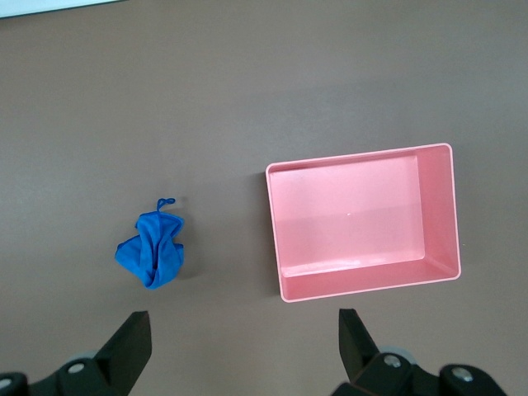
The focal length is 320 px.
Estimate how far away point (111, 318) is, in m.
0.644
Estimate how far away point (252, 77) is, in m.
0.613
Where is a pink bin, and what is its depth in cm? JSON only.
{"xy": [365, 222], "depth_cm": 64.1}
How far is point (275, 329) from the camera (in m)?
0.656
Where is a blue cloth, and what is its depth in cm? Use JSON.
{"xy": [149, 255], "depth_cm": 57.1}
